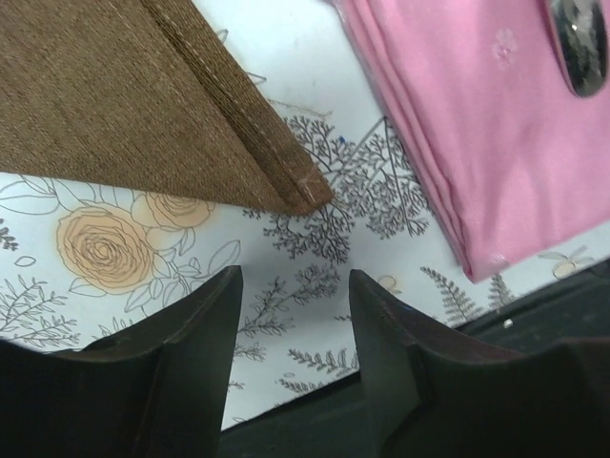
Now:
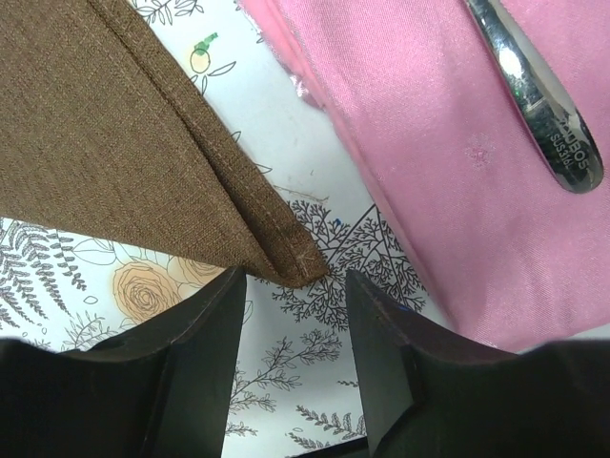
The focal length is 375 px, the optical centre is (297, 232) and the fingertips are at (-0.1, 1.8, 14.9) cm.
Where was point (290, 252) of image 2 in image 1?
[288, 177]
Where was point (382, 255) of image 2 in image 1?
[388, 175]
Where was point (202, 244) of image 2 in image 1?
[184, 173]
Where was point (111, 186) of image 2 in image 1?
[51, 105]
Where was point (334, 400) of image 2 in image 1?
[329, 337]
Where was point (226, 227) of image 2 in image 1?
[214, 150]
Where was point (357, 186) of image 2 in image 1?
[365, 97]
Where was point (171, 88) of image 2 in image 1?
out of view
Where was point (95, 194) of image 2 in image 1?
[28, 116]
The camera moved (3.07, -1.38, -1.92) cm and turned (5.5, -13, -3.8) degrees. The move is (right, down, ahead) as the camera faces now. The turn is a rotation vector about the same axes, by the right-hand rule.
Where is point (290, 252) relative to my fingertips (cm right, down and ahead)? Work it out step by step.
In image 1: (288, 177)
Lens distortion: small
With the camera's turn undone = (288, 177) rotated by (-5.5, 13, 3.8) degrees = (376, 215)
Shift in x = 376 - 290 = 86 px
Pixels from centre = 376 - 297 = 79 px
Depth = (focal length · move right - pixels from centre · move ahead) / shift = (375 · 3.07 - 79 · (-1.92)) / 86 = (1151.25 - (-151.68)) / 86 = 1302.93 / 86 = 15.2 cm
Right of the camera = (x - centre x) · depth / focal length = (290 - 297) · 15.2 / 375 = -0.3 cm
Down from the camera = (y - centre y) · depth / focal length = (252 - 232) · 15.2 / 375 = 0.8 cm
From the fingertips = (right, down, depth) - fingertips = (-0.3, 0.8, 15.2) - (-0.1, 1.8, 14.9) = (-0.2, -1.0, 0.3) cm
Between the fingers? maybe
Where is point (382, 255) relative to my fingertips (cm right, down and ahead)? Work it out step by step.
In image 1: (388, 175)
Lens distortion: small
With the camera's turn undone = (388, 175) rotated by (-5.5, 13, 3.8) degrees = (486, 218)
Shift in x = 486 - 382 = 104 px
Pixels from centre = 486 - 297 = 189 px
Depth = (focal length · move right - pixels from centre · move ahead) / shift = (375 · 3.07 - 189 · (-1.92)) / 104 = (1151.25 - (-362.88)) / 104 = 1514.13 / 104 = 14.6 cm
Right of the camera = (x - centre x) · depth / focal length = (382 - 297) · 14.6 / 375 = 3.3 cm
Down from the camera = (y - centre y) · depth / focal length = (255 - 232) · 14.6 / 375 = 0.9 cm
From the fingertips = (right, down, depth) - fingertips = (3.3, 0.9, 14.6) - (-0.1, 1.8, 14.9) = (3.4, -0.9, -0.3) cm
Between the fingers? maybe
